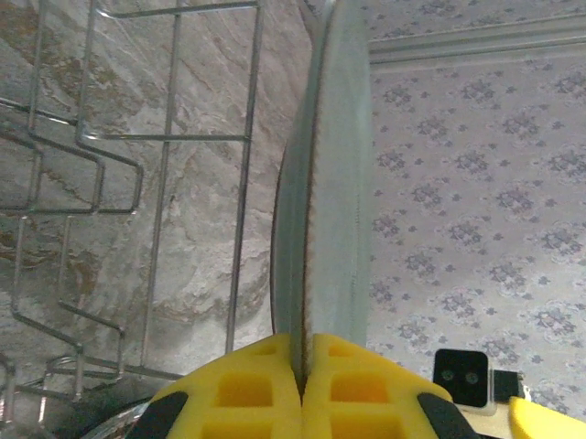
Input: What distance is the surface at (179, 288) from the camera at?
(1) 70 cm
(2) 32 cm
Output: 2
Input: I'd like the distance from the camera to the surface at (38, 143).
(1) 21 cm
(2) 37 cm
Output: 1
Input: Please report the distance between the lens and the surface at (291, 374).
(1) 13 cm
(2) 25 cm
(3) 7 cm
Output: 3
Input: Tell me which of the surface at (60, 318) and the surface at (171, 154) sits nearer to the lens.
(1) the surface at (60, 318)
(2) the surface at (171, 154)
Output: 1
